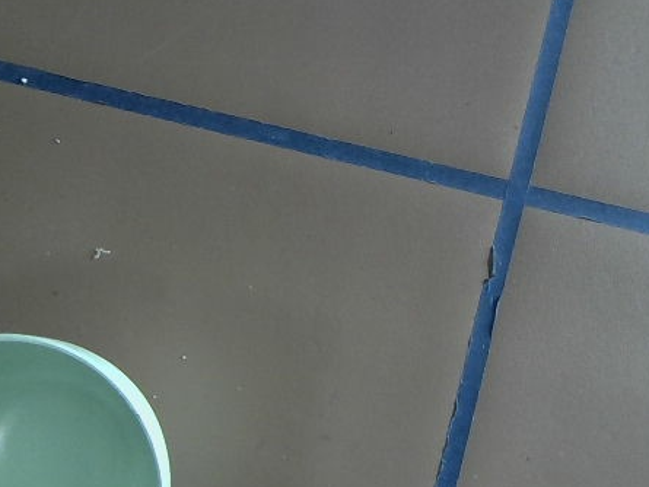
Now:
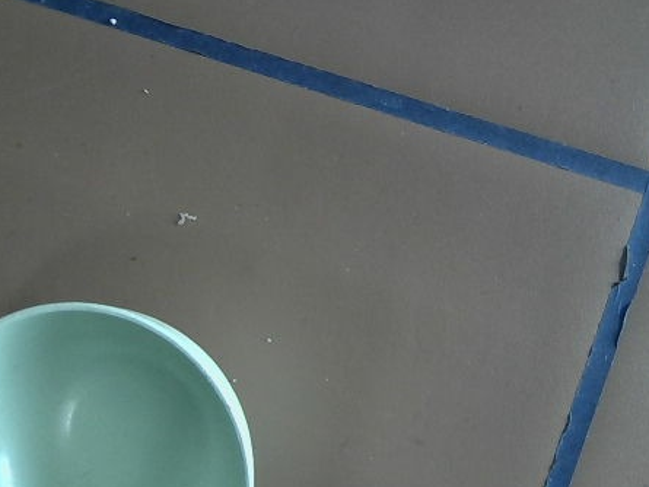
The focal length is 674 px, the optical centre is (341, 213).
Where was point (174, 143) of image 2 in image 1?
[86, 185]
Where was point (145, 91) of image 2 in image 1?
[57, 140]
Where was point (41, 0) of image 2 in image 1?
out of view
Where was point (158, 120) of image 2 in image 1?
[70, 166]
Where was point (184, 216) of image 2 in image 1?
[99, 251]
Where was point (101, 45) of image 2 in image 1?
[14, 103]
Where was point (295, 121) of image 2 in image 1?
[194, 158]
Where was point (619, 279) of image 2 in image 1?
[488, 276]
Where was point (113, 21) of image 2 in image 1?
[24, 80]
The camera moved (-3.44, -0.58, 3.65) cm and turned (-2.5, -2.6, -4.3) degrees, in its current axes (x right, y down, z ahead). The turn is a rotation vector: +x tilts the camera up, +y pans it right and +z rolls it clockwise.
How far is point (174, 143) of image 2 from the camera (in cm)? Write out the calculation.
In image 1: (86, 185)
Lens distortion: small
Without the rotation = (86, 185) rotated by (2.5, 2.6, 4.3) degrees = (123, 138)
Shift in x = 123 - 174 = -51 px
Pixels from centre = 123 - 341 = -218 px
Depth = (focal length · move right - pixels from centre · move ahead) / shift = (674 · (-3.44) - (-218) · 3.65) / (-51) = (-2318.56 - (-795.7)) / (-51) = -1522.86 / (-51) = 29.9 cm
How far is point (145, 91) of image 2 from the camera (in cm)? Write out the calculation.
In image 1: (57, 140)
Lens distortion: small
Without the rotation = (57, 140) rotated by (2.5, 2.6, 4.3) degrees = (98, 92)
Shift in x = 98 - 145 = -47 px
Pixels from centre = 98 - 341 = -243 px
Depth = (focal length · move right - pixels from centre · move ahead) / shift = (674 · (-3.44) - (-243) · 3.65) / (-47) = (-2318.56 - (-886.95)) / (-47) = -1431.61 / (-47) = 30.5 cm
